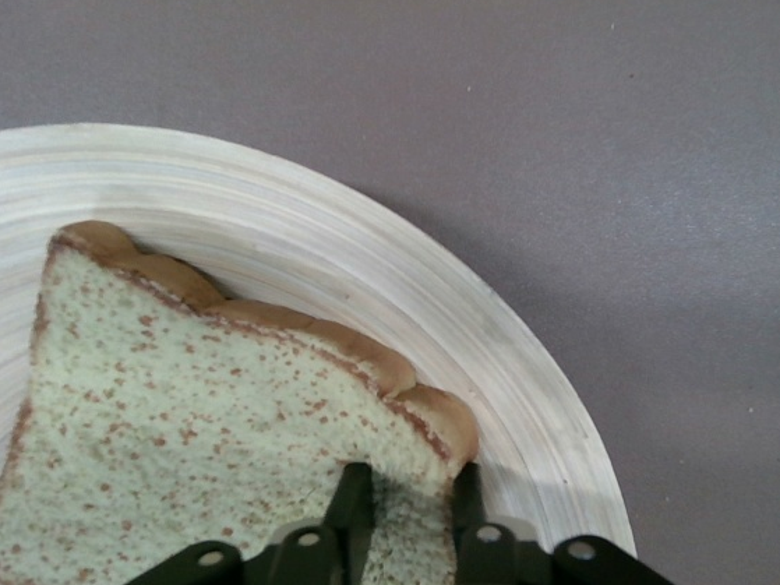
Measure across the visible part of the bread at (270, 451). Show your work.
Real span ≈ 12.5 cm
Edge pixels: (27, 399), (450, 490)
Apparent span = sqrt((450 - 27)^2 + (490 - 399)^2) = 433 px
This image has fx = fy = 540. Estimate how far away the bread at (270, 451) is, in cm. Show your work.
Distance from the camera = focal length * real span / apparent span = 540 * 12.5 / 433 = 15.6 cm
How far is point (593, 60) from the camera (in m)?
0.182
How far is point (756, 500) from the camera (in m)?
0.192
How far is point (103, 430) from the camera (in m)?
0.156
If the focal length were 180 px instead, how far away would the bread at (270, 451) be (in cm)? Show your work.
Distance from the camera = focal length * real span / apparent span = 180 * 12.5 / 433 = 5.2 cm
